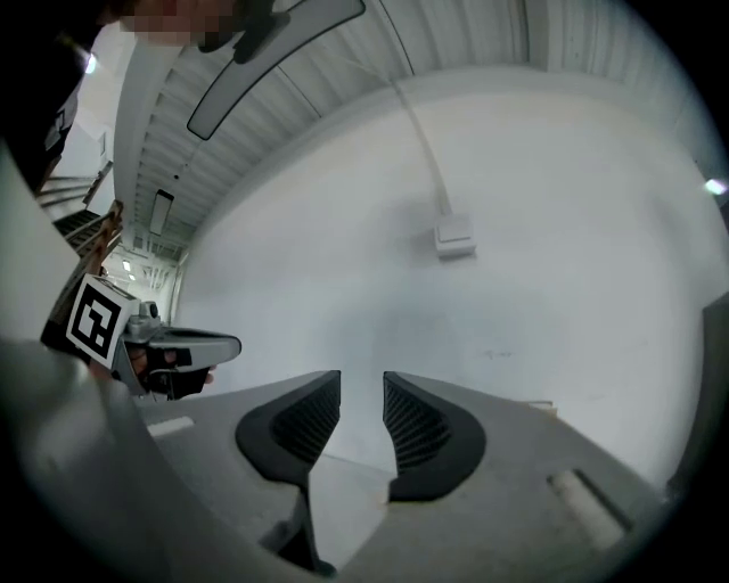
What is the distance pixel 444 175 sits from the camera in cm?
40.7

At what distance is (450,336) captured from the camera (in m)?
0.34

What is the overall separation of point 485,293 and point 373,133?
2.427ft

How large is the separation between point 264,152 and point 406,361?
1.75m

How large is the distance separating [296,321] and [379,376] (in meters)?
0.31

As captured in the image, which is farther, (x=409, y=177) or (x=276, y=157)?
(x=276, y=157)

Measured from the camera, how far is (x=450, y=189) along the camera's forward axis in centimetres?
39.4

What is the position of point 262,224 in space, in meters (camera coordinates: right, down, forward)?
(-0.516, -0.328, 0.778)

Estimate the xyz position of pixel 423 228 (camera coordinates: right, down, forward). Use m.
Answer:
(0.150, -0.154, 0.411)

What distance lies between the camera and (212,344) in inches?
5.69

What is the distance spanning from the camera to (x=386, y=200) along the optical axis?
475mm

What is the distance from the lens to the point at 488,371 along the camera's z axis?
0.29m

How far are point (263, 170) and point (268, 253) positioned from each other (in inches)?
33.23

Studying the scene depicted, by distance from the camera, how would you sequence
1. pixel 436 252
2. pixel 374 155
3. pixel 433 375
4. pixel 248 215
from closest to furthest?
pixel 433 375 < pixel 436 252 < pixel 374 155 < pixel 248 215

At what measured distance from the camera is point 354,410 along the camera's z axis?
0.39 metres

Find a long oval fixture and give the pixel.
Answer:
(263, 57)

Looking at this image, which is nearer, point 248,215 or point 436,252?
point 436,252

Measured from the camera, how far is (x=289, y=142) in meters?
0.94
